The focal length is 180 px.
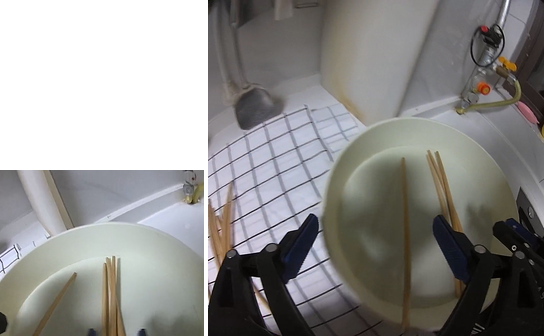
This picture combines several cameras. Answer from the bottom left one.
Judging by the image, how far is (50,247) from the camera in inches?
11.07

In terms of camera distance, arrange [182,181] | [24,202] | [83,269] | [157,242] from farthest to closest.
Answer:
1. [24,202]
2. [182,181]
3. [83,269]
4. [157,242]

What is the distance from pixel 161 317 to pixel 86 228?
16.5cm

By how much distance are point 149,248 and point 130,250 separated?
0.032m

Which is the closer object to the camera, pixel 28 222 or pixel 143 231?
pixel 143 231

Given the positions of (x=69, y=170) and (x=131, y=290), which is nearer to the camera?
(x=131, y=290)

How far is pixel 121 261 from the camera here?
0.272 meters

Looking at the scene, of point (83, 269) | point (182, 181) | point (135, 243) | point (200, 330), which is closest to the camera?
point (200, 330)

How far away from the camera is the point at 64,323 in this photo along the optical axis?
226 mm

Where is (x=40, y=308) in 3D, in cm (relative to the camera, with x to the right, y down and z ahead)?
(-9.5, 7.9, 25.6)

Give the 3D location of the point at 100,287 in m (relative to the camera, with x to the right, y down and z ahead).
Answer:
(-0.002, 0.048, 0.254)

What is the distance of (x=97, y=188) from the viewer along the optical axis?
321 millimetres

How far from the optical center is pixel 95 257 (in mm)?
292

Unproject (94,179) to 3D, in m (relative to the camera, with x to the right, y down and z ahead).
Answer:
(-0.016, -0.132, 0.308)

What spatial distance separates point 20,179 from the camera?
0.426 metres

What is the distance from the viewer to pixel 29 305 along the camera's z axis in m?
0.266

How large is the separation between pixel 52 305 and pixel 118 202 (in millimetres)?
230

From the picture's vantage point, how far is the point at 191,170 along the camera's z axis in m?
0.330

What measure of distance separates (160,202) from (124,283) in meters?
0.245

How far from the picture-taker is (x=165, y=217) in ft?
1.277

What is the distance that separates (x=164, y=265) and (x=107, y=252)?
0.091 metres

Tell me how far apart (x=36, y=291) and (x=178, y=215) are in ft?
1.089

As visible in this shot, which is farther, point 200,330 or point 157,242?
point 157,242
